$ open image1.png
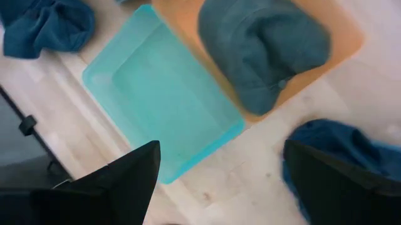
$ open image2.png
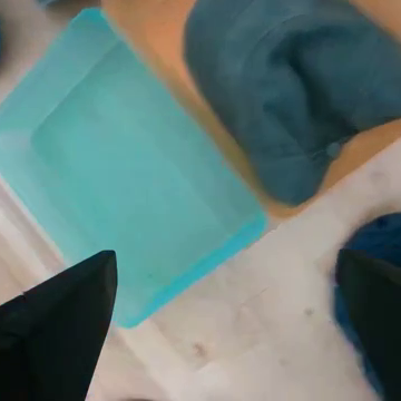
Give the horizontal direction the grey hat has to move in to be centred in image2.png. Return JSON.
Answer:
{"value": "left"}
